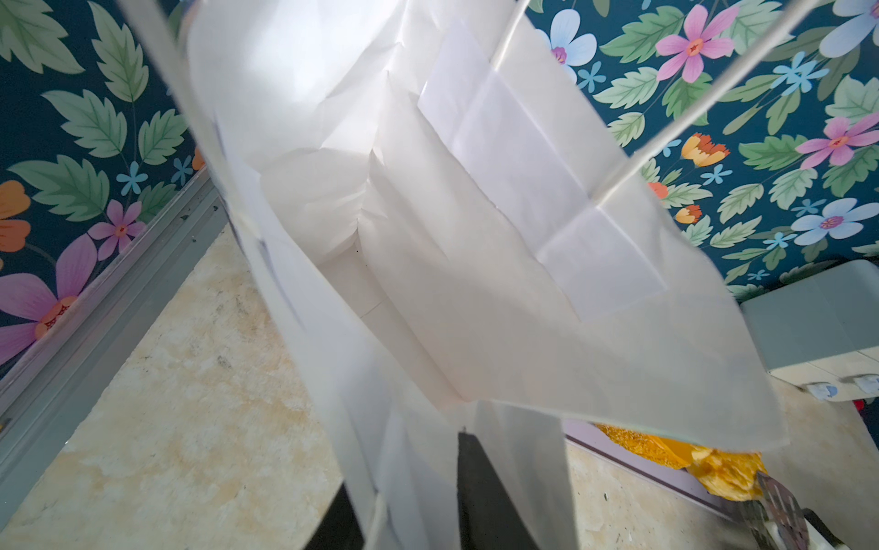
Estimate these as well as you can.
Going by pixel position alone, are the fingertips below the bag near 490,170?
Yes.
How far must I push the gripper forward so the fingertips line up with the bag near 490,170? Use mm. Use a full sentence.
To be level with the bag near 490,170, the gripper must still advance 78 millimeters.
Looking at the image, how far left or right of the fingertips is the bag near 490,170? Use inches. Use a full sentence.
The left-right offset of the bag near 490,170 with respect to the end effector is 1.1 inches to the right.
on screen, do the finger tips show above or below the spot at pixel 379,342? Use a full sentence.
In the photo, the finger tips are below the spot at pixel 379,342.
